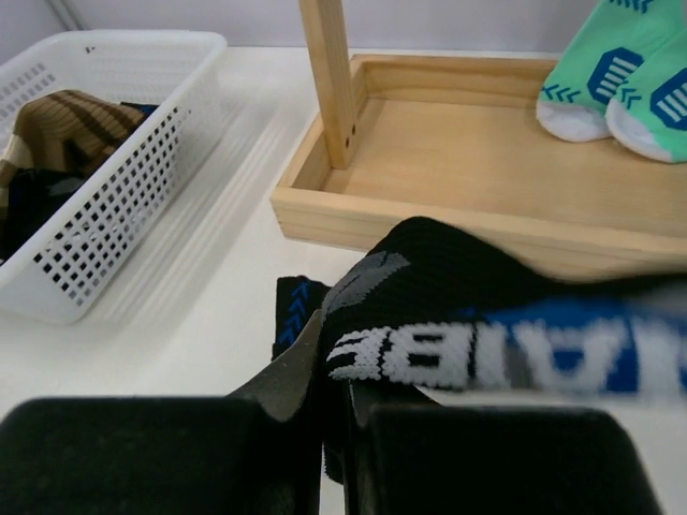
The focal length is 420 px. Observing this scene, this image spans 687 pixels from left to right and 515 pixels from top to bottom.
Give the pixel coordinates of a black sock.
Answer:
(462, 322)

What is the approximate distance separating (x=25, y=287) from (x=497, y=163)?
400mm

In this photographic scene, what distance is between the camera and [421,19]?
56.4cm

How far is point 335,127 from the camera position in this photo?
38.8cm

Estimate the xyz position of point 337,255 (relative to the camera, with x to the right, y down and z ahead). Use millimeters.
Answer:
(-5, -4, 366)

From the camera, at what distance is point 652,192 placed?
1.156 feet

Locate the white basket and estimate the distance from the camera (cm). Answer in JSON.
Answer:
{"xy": [128, 192], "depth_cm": 36.0}

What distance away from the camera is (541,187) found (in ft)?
1.228

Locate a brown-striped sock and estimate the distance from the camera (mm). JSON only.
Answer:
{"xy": [66, 117], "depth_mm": 389}

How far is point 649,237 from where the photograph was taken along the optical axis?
0.890 feet

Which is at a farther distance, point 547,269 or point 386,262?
point 547,269

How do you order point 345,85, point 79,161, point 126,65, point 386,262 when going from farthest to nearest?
point 126,65
point 79,161
point 345,85
point 386,262

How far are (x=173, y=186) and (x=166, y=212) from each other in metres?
0.029

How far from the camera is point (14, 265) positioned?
26.9 cm

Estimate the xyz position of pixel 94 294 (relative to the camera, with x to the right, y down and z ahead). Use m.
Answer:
(-0.215, 0.029, 0.361)

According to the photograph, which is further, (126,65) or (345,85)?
(126,65)

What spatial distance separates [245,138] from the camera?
49.5 centimetres

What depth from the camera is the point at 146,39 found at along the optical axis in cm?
46.6

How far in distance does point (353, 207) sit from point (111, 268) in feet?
0.739

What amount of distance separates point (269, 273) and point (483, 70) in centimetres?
30.1
